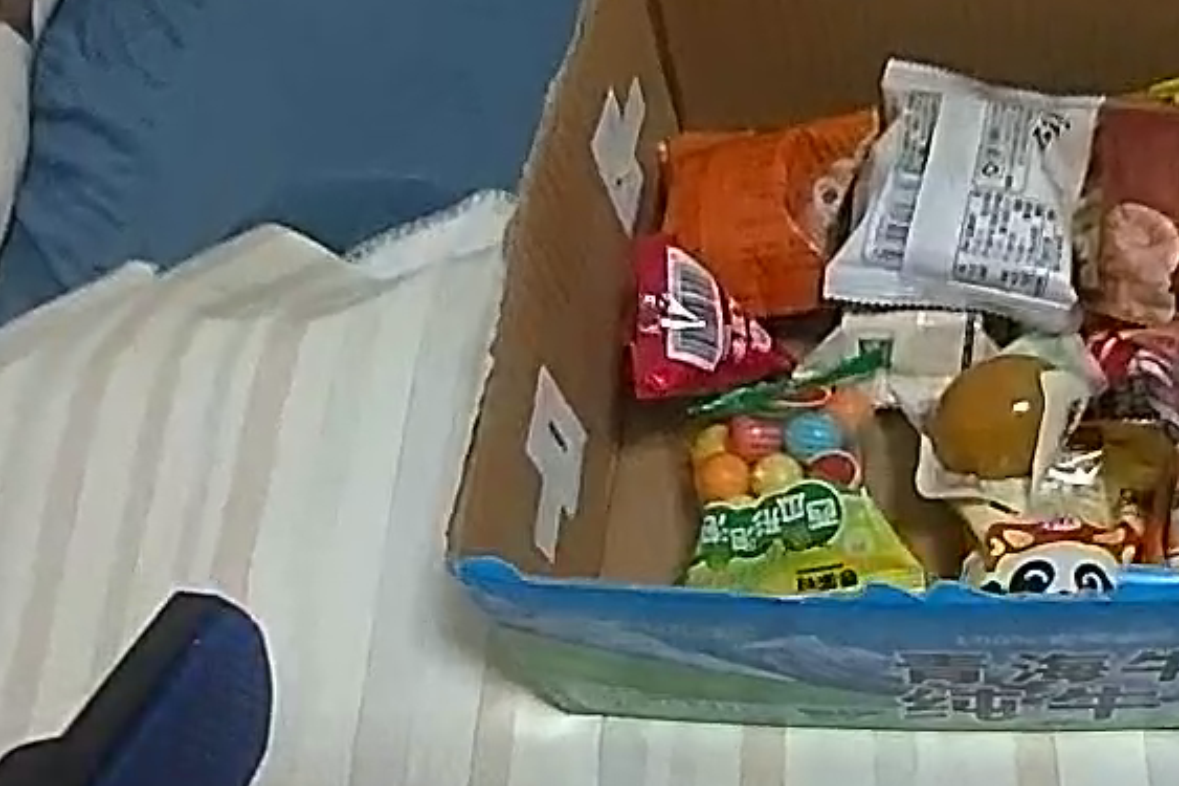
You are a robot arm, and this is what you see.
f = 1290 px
If I pad the canvas so the candy bag @ (780, 489) ends up centred, which side needs the extra padding, right or left?
Right.
Mirror this picture across its horizontal midline: is the white packet @ (972, 189) now right or left of centre?
Right.
